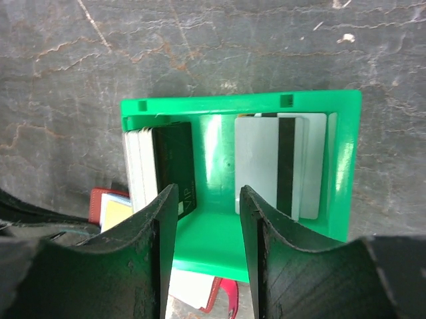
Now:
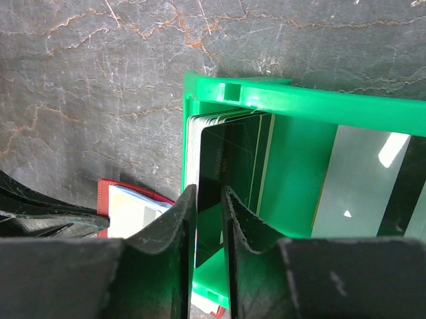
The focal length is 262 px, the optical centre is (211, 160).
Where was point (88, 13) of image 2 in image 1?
[80, 40]
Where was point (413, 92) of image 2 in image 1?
hidden
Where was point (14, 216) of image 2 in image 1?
[11, 224]
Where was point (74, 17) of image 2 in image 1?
[65, 43]
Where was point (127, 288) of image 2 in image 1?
on the gripper
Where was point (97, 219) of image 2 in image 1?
[89, 227]
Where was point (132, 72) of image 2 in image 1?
[121, 91]
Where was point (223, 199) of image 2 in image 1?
on the gripper
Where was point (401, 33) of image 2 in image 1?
[333, 60]
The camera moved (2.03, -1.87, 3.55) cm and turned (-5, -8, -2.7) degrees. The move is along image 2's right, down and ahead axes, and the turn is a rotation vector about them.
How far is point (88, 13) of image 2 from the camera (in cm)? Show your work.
Same point in image 1: (80, 40)
Lens distortion: small
Corrected for the turn = (80, 40) rotated by (5, 8, 2.7) degrees = (124, 14)
Disparity in x = 124 - 88 = 36 px
Pixels from centre = 124 - 211 = -87 px
Depth = (focal length * move right - pixels from centre * move ahead) / disparity = (262 * 2.03 - (-87) * 3.55) / 36 = (531.86 - (-308.85)) / 36 = 840.71 / 36 = 23.4 cm
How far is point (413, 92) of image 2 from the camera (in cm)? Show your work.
Same point in image 1: hidden, so can't triangulate
Depth by eye ≈ 14.0 cm
